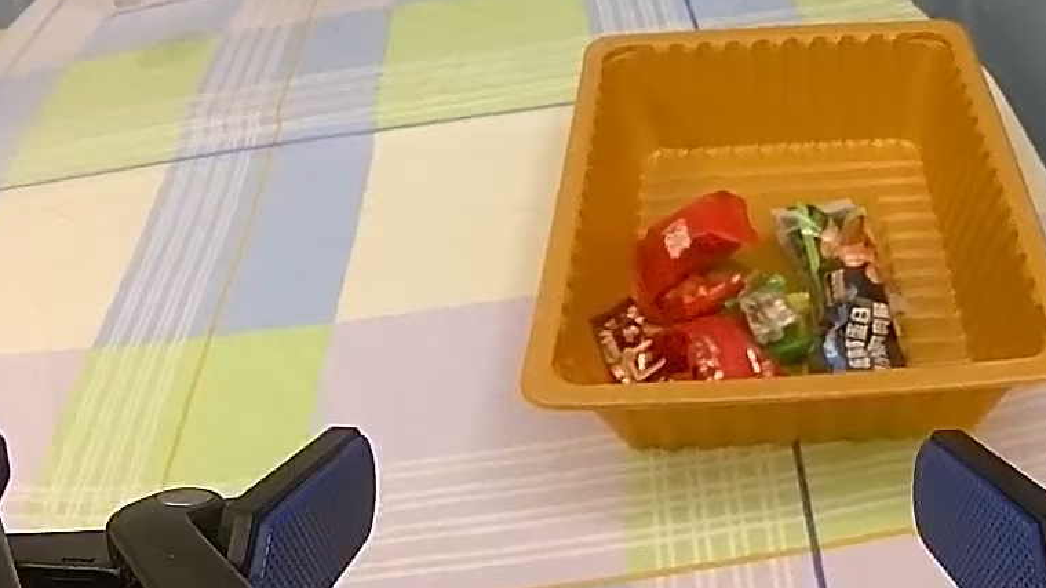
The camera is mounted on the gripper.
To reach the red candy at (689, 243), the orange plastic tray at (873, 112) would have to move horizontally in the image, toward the left.
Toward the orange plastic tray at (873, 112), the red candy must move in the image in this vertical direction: up.
